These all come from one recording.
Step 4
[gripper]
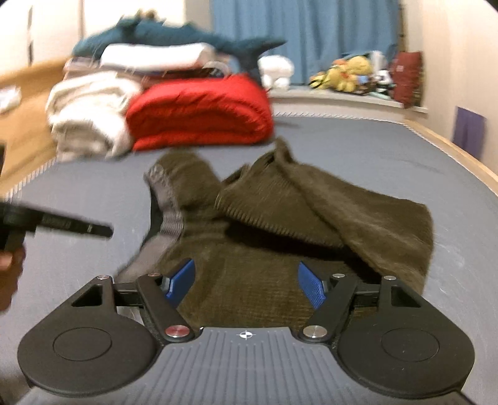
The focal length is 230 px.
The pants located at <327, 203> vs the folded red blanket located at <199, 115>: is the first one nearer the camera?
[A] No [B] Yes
B
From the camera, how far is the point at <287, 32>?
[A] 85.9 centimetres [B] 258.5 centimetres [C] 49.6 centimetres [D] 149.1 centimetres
D
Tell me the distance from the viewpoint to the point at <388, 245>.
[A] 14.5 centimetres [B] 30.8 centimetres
B
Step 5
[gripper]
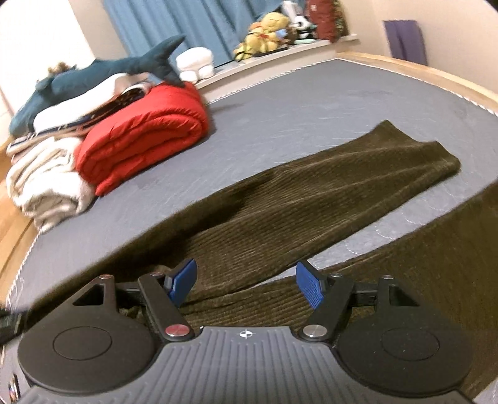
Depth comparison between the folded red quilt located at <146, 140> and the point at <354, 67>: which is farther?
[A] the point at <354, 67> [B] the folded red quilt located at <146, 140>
A
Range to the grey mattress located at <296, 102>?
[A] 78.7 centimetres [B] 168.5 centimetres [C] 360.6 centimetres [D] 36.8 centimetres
A
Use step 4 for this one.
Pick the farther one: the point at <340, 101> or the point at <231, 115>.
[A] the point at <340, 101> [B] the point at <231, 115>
A
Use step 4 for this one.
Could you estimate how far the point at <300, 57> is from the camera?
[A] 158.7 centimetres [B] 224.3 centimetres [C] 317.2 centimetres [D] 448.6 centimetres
A
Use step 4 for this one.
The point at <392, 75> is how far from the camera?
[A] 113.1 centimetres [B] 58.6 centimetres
A
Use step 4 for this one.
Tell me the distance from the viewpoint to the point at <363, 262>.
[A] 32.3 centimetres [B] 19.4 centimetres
A
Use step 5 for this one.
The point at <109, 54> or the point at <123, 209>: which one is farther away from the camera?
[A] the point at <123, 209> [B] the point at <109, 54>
B
